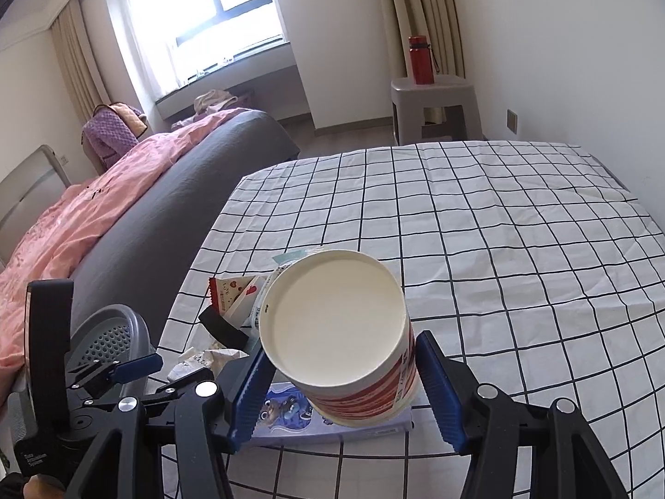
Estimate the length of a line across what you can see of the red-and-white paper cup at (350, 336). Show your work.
Physical size ≈ 4.8 cm
Edge pixels: (270, 358), (410, 321)
Size in the image = sqrt((410 - 270)^2 + (358 - 321)^2) = 145 px
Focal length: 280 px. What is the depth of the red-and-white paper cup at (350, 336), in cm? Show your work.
Distance from the camera = focal length * physical size / size in the image = 280 * 4.8 / 145 = 9.3 cm
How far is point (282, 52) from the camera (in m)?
1.609
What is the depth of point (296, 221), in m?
0.389
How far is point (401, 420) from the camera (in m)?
0.156
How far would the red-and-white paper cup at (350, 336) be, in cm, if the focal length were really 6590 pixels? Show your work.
Distance from the camera = focal length * physical size / size in the image = 6590 * 4.8 / 145 = 218.2 cm
